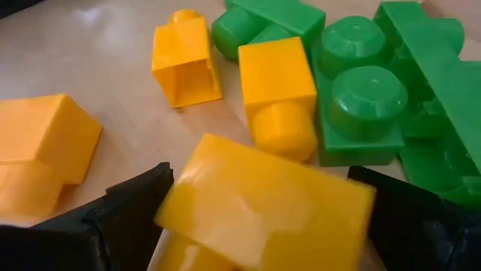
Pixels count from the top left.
claw alignment to the smooth yellow block seen at (279, 92): 0.5 centimeters to the right, then 3.8 centimeters up
